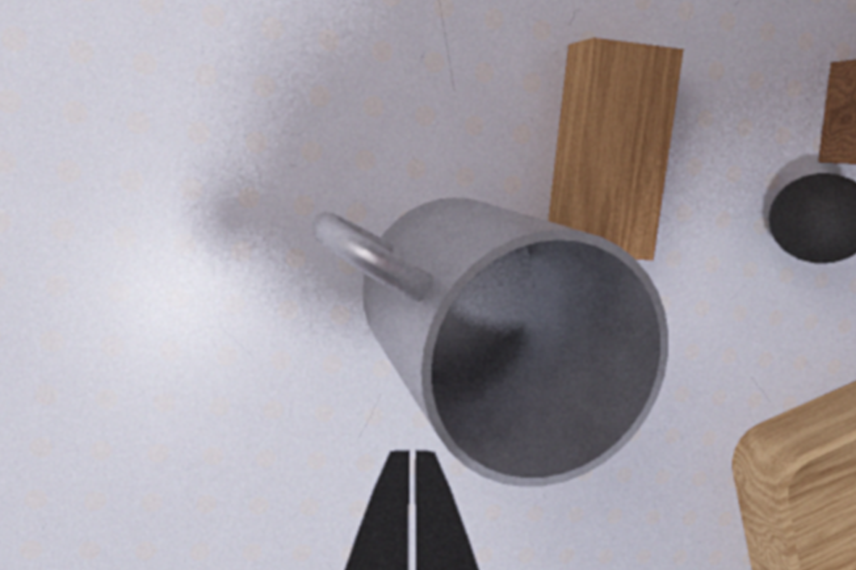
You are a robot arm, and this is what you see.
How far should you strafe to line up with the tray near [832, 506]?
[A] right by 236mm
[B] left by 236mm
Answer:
A
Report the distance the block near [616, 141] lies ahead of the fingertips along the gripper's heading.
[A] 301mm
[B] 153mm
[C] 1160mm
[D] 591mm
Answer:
B
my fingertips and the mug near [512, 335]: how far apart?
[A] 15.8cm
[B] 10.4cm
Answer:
A
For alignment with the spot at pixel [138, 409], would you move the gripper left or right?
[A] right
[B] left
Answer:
B
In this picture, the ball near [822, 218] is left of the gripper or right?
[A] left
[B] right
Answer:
B
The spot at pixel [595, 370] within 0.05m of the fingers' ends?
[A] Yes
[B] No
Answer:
B
